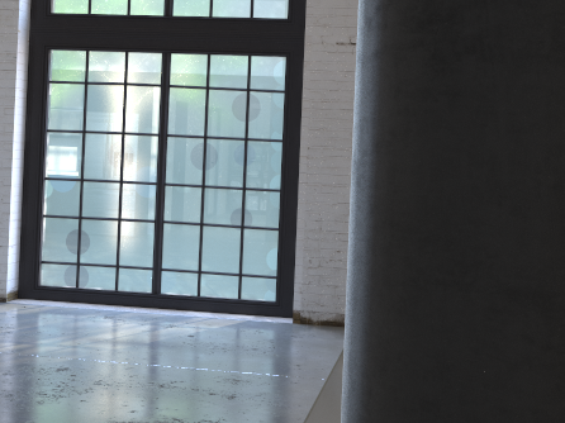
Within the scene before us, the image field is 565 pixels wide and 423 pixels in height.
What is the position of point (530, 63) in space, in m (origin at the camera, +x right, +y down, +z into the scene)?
(0.32, -0.19, 1.45)

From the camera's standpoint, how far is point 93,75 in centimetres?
972

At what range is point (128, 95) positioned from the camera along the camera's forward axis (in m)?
9.68

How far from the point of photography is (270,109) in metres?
9.51

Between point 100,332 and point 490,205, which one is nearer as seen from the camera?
point 490,205

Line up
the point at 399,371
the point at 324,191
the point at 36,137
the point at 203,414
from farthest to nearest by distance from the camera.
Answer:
the point at 36,137
the point at 324,191
the point at 203,414
the point at 399,371

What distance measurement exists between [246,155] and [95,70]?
60.3 inches

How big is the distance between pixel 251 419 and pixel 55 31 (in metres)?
4.86

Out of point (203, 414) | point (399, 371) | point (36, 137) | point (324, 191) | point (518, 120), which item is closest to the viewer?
point (518, 120)

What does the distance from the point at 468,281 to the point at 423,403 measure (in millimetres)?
178

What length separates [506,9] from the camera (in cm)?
146

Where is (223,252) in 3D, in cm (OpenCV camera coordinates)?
(-50, 35, 964)

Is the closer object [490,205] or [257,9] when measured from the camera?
[490,205]

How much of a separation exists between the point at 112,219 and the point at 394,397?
835 cm

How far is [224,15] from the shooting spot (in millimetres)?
9513

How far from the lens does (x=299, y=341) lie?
844 centimetres

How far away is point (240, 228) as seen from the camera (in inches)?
378

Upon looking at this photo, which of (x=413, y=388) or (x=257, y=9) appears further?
(x=257, y=9)

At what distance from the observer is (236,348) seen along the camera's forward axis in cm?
803

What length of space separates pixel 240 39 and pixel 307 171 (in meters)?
1.29

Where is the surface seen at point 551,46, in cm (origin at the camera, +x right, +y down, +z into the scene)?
(35, -21, 145)

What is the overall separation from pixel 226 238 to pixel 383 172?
807 cm

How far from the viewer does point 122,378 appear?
6.91m
